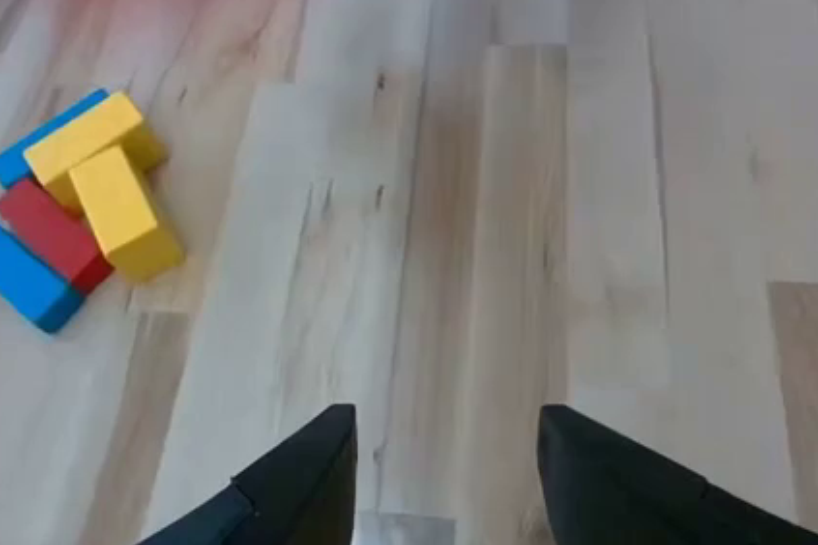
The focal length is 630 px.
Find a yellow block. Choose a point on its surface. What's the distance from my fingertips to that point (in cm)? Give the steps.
Where the fingertips would meet: at (452, 435), depth ≈ 11.0 cm
Yellow block: at (111, 124), depth ≈ 32.7 cm
Forward = object depth - fingertip depth = 32.7 - 11.0 = 21.7 cm
Right of the fingertips ≈ -15.9 cm
Down from the fingertips ≈ -12.5 cm
Distance = √(forward² + right² + down²) = √(21.7² + (-15.9)² + (-12.5)²) = 29.7 cm
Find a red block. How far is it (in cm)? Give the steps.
Position in the image: (55, 234)
Opposite edges: (36, 254), (71, 219)
Span in the image = √((71 - 36)² + (254 - 219)²) = 49 px
True span ≈ 2.5 cm
Distance from the camera = focal length · true span / span in the image = 630 · 2.5 / 49 = 32.1 cm
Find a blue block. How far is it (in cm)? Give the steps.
Position in the image: (22, 279)
Opposite edges: (1, 293), (34, 255)
Span in the image = √((34 - 1)² + (293 - 255)²) = 50 px
True span ≈ 2.4 cm
Distance from the camera = focal length · true span / span in the image = 630 · 2.4 / 50 = 30.2 cm
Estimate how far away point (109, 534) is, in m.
0.269
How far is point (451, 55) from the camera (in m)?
0.356
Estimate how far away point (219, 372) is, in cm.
29.4
